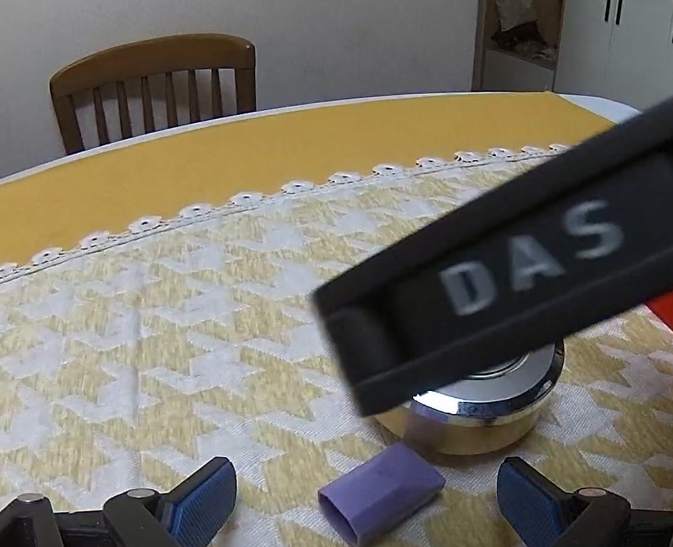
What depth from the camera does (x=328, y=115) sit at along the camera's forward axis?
0.48 m

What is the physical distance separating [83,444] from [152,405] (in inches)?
1.34

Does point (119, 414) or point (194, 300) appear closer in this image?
point (119, 414)

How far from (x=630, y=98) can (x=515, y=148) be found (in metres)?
2.17

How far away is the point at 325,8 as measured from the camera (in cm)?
109.5

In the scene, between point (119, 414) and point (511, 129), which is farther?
point (511, 129)

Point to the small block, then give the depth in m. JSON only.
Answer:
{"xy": [381, 496], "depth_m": 0.143}

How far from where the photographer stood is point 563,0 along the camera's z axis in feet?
7.24

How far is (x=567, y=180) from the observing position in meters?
0.06

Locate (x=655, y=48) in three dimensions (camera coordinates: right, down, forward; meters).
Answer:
(1.401, -1.084, 1.795)

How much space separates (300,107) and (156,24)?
0.69 metres

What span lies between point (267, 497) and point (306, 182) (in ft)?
0.79

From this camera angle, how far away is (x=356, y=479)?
149 mm

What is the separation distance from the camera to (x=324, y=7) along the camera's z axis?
109.2cm

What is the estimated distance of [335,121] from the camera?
45.9 centimetres

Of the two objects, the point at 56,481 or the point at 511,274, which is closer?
the point at 511,274

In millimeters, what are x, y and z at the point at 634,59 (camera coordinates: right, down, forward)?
(1361, -1066, 1927)

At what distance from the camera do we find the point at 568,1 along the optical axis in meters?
2.16
